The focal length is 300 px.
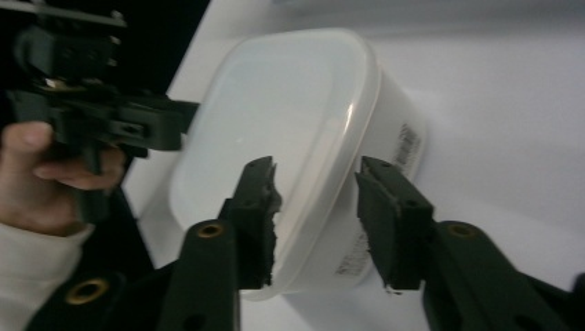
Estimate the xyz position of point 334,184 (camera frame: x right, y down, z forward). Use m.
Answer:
(0.015, 0.007, 0.104)

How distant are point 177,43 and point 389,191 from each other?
546 mm

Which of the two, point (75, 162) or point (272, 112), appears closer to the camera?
point (272, 112)

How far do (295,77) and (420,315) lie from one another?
4.46 inches

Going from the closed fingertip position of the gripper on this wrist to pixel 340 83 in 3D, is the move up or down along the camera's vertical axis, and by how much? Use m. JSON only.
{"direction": "up", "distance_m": 0.036}

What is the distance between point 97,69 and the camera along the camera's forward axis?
0.234 meters

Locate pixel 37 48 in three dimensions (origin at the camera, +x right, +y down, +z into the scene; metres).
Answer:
(-0.174, -0.080, 0.204)

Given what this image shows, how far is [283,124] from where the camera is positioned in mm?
126

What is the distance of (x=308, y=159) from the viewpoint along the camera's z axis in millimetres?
109

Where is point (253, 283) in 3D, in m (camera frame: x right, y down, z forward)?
(-0.010, 0.029, 0.074)

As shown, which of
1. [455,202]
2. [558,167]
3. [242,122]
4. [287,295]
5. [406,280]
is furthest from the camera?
[287,295]

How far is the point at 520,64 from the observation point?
0.415ft

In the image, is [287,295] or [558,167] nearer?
[558,167]

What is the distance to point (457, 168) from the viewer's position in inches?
5.20

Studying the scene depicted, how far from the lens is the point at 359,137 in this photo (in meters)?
0.103

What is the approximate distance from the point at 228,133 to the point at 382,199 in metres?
0.103

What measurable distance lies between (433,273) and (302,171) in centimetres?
5.5

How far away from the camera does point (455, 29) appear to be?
152 millimetres

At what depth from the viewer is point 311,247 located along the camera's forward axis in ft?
0.352

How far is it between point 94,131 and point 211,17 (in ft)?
1.055

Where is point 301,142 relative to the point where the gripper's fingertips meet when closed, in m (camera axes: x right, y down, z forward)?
(-0.005, -0.015, 0.002)

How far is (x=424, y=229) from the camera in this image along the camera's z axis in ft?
0.224

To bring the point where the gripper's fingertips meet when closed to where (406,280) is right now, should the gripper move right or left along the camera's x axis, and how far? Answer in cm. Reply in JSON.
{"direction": "right", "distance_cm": 1.9}

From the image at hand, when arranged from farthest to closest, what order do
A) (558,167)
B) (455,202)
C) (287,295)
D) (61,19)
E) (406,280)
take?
1. (61,19)
2. (287,295)
3. (455,202)
4. (558,167)
5. (406,280)

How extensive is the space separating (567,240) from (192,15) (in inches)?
22.13

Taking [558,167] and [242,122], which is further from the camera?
[242,122]

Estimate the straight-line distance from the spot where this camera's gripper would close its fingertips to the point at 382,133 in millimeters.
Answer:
32
